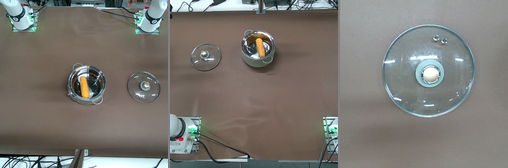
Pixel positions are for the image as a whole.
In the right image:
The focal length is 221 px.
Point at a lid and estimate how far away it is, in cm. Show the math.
Position in the image: (428, 70)
Edge pixels: (428, 24), (428, 117)
Apparent size = 117 - 24 = 93 px
Actual size ≈ 24.0 cm
Distance = focal length * actual size / apparent size = 221 * 24.0 / 93 = 57.0 cm
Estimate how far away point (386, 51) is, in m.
0.560
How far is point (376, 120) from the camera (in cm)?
59.5
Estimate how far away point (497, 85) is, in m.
0.581
